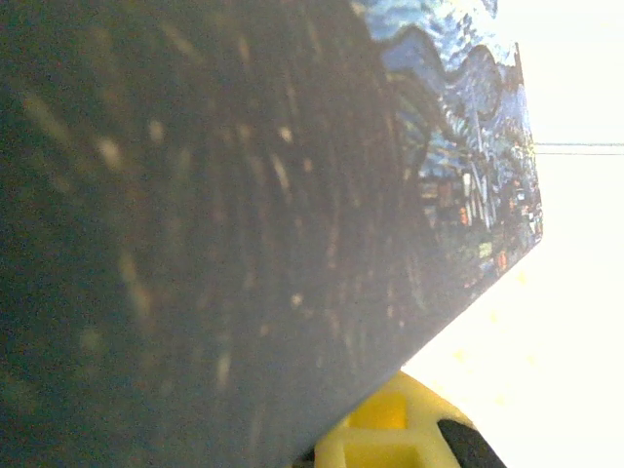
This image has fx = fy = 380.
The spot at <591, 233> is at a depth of 72.8 centimetres.
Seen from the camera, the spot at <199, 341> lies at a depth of 4.4 centimetres.
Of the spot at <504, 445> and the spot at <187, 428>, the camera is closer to the spot at <187, 428>.
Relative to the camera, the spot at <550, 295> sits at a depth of 69.9 centimetres.
